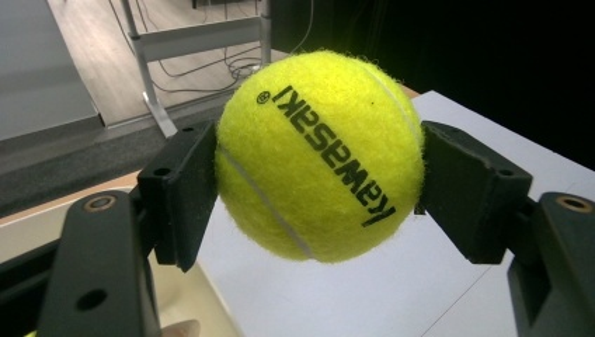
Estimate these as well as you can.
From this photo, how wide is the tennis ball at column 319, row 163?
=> approx. 6.8 centimetres
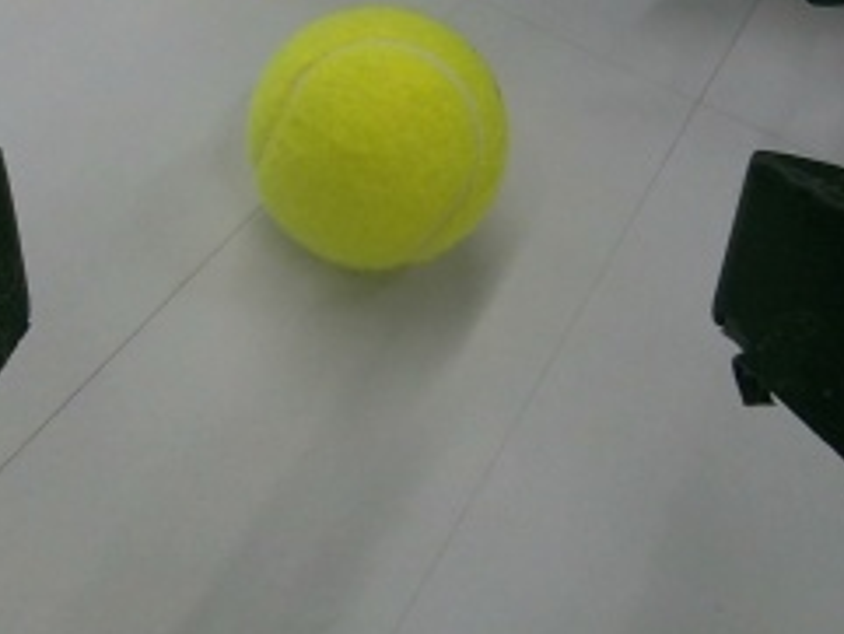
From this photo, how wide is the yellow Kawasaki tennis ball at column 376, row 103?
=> approx. 6.1 centimetres
